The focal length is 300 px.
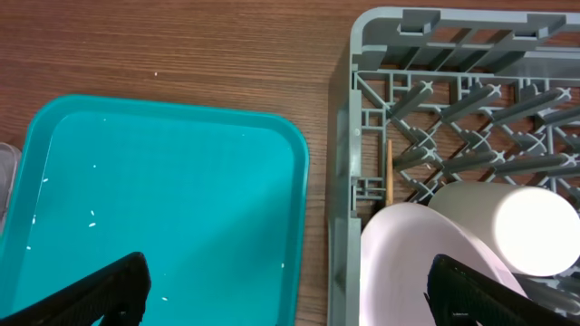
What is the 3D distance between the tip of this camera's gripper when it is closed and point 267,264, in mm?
218

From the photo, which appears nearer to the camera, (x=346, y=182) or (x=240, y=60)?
(x=346, y=182)

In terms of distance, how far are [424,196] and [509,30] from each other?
0.157 meters

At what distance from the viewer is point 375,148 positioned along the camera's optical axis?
0.313 m

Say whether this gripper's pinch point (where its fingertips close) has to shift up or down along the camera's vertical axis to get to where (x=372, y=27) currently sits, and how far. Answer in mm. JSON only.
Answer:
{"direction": "up", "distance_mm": 145}

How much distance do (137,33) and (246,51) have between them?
132 millimetres

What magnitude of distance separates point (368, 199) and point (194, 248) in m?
0.185

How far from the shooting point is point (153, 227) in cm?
30.8

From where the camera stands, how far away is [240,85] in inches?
13.10

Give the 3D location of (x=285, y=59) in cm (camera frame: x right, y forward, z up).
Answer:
(-0.3, 33.7, 11.8)

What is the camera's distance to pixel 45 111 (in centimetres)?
31.5

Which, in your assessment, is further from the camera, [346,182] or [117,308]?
[346,182]

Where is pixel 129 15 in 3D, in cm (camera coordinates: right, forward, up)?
(-19.0, 35.0, 17.6)

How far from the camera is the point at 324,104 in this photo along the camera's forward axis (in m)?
0.327

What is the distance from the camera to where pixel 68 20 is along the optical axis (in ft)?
1.150

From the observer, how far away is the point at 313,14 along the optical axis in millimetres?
344

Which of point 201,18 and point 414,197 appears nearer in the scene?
point 414,197

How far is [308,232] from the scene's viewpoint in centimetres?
30.6

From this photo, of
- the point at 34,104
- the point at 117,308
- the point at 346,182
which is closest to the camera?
the point at 117,308

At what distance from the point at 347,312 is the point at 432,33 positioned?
0.231 metres

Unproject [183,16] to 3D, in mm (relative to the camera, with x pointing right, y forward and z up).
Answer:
(-124, 348, 173)

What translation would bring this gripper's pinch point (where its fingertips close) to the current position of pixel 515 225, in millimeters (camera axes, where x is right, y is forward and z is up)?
(147, 92, -6)

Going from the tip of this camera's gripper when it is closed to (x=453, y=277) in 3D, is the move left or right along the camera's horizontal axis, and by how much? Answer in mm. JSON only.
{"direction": "right", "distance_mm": 46}

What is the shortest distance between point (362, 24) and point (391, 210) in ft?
0.476

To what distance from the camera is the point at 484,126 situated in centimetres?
30.5

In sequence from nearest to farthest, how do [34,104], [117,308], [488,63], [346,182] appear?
[117,308]
[346,182]
[488,63]
[34,104]

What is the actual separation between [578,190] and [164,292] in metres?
0.419
